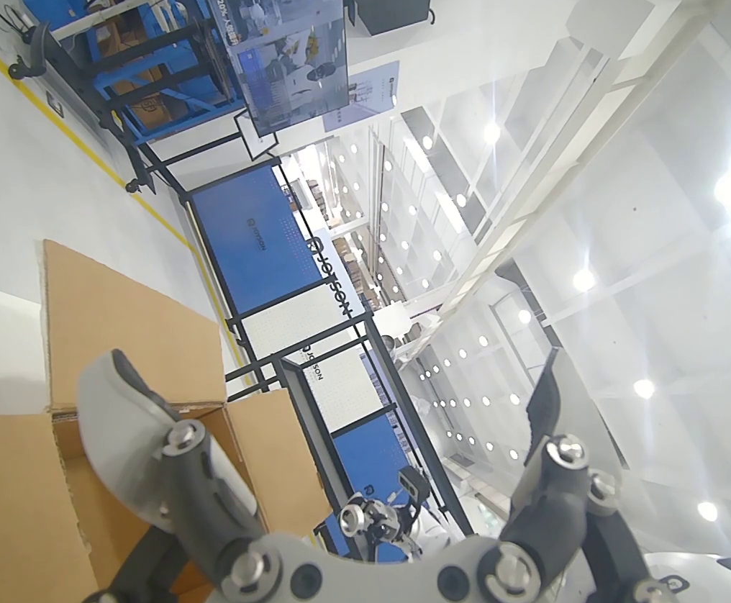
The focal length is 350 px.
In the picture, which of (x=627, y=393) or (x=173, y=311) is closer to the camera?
(x=173, y=311)

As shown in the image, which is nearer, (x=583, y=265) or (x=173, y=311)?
(x=173, y=311)

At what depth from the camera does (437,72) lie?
373.0 centimetres

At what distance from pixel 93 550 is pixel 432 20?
14.051 feet

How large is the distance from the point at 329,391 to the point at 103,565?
288.2 centimetres

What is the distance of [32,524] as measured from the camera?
160 mm

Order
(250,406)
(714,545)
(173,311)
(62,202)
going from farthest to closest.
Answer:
(714,545), (62,202), (250,406), (173,311)

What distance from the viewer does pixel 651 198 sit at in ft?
13.024

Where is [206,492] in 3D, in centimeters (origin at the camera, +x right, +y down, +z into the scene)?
(-3.4, 4.0, 6.9)

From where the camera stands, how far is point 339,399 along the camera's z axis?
3158 millimetres

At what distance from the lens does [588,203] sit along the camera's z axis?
4.610 metres

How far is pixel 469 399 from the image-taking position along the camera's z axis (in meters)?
7.135

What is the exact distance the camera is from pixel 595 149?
4.391 metres

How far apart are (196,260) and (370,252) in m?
3.947

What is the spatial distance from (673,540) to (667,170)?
490.9cm

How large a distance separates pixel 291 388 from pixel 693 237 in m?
4.820

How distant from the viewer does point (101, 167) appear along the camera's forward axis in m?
2.183

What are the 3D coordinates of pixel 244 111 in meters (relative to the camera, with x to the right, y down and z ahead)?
(-0.960, -1.506, 2.889)

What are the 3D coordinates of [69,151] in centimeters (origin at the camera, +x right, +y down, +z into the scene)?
(-157.1, -79.9, 187.6)

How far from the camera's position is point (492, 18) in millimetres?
3441

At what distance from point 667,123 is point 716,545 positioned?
5.322 meters

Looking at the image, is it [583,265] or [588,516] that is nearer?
[588,516]

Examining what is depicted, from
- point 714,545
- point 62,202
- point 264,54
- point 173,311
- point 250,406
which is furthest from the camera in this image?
point 714,545
